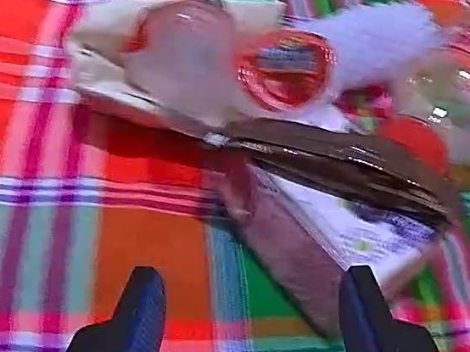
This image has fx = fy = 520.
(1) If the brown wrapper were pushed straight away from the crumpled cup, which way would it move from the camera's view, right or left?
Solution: right
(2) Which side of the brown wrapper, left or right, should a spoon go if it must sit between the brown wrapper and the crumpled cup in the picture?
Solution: left
